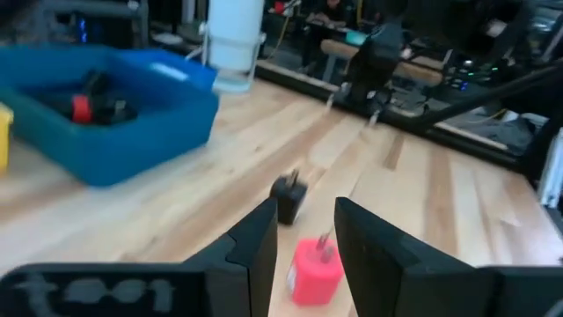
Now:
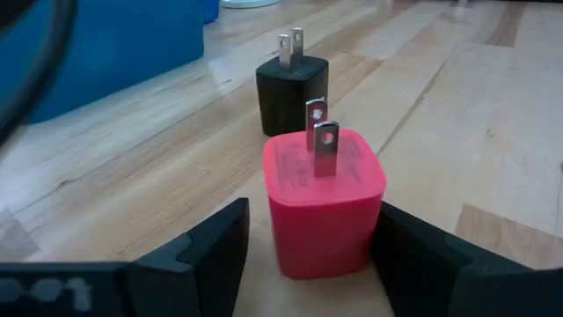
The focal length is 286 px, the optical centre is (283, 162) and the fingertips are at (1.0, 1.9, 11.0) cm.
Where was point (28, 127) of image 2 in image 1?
[98, 190]
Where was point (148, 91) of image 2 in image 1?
[177, 170]
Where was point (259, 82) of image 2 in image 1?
[276, 194]
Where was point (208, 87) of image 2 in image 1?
[221, 176]
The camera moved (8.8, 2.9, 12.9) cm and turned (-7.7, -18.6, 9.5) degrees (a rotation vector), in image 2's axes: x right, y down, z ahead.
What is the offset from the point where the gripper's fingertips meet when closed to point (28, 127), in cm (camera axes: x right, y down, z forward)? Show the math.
Match in image 1: (98, 190)
Lens distortion: small
Without the rotation = (98, 190) rotated by (7.7, 18.6, -9.5) degrees = (214, 169)
Shift in x = 214 - 28 = 186 px
Pixels from centre = 214 - 283 = -69 px
Depth = (focal length * move right - pixels from centre * move ahead) / shift = (286 * 8.8 - (-69) * 12.9) / 186 = (2516.8 - (-890.1)) / 186 = 3406.9 / 186 = 18.3 cm
Right of the camera ≈ -16.6 cm
Down from the camera ≈ -2.3 cm
From the fingertips = (right, down, depth) - fingertips = (-16.6, -2.3, 18.3) - (1.0, 1.9, 11.0) = (-17.6, -4.2, 7.3) cm
Between the fingers? no
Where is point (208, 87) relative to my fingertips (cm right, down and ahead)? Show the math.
Match in image 1: (221, 176)
Lens distortion: small
Without the rotation = (221, 176) rotated by (7.7, 18.6, -9.5) degrees = (315, 140)
Shift in x = 315 - 208 = 107 px
Pixels from centre = 315 - 283 = 32 px
Depth = (focal length * move right - pixels from centre * move ahead) / shift = (286 * 8.8 - 32 * 12.9) / 107 = (2516.8 - 412.8) / 107 = 2104 / 107 = 19.7 cm
Right of the camera = (x - centre x) * depth / focal length = (208 - 283) * 19.7 / 286 = -5.2 cm
Down from the camera = (y - centre y) * depth / focal length = (87 - 162) * 19.7 / 286 = -5.2 cm
From the fingertips = (right, down, depth) - fingertips = (-5.2, -5.2, 19.7) - (1.0, 1.9, 11.0) = (-6.2, -7.1, 8.7) cm
Between the fingers? no
